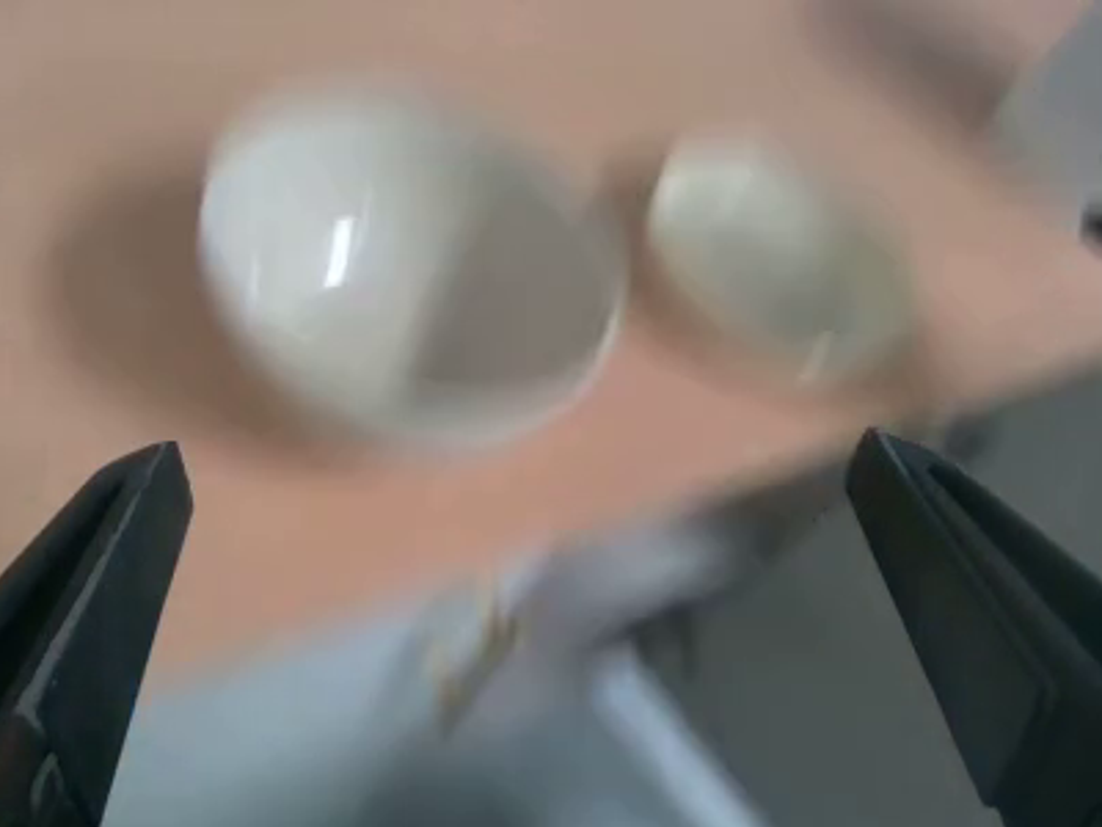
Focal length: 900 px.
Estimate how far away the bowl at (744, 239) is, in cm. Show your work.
Physical span ≈ 13.7 cm
Edges: (661, 167), (886, 362)
Span in the image = √((886 - 661)² + (362 - 167)²) = 298 px
Distance from the camera = focal length · physical span / span in the image = 900 · 13.7 / 298 = 41.4 cm
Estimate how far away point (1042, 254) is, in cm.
51.0
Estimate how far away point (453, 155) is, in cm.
32.0
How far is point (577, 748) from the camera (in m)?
1.099
